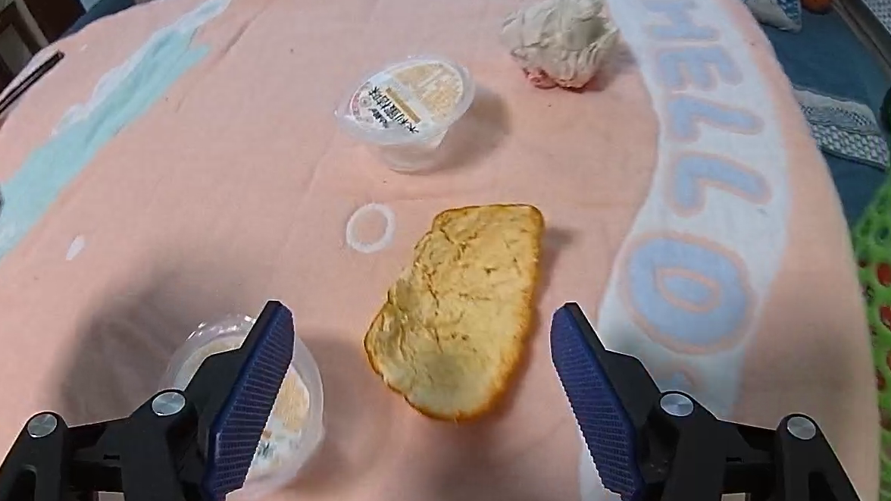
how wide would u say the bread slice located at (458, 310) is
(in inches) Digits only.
2
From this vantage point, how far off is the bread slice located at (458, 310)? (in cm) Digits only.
17
